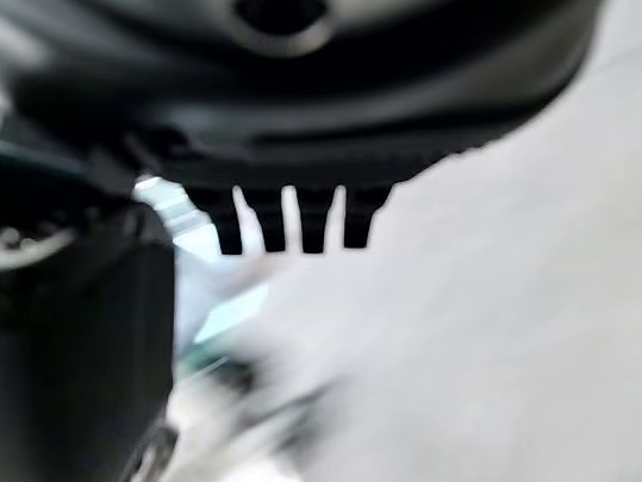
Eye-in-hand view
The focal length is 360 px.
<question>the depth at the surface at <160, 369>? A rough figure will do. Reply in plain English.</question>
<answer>The distance between the lens and the surface at <160, 369> is 3 inches.</answer>
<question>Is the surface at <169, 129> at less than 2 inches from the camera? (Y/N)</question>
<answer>N.</answer>
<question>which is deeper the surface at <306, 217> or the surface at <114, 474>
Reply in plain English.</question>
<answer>Ranking the surface at <306, 217> and the surface at <114, 474> by depth, the farther comes out as the surface at <306, 217>.</answer>
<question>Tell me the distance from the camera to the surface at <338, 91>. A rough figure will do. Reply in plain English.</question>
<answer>The surface at <338, 91> lies at roughly 2 inches from the camera.</answer>
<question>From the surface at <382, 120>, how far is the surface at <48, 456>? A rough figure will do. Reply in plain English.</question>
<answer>The real-world distance between the surface at <382, 120> and the surface at <48, 456> is approximately 3 inches.</answer>
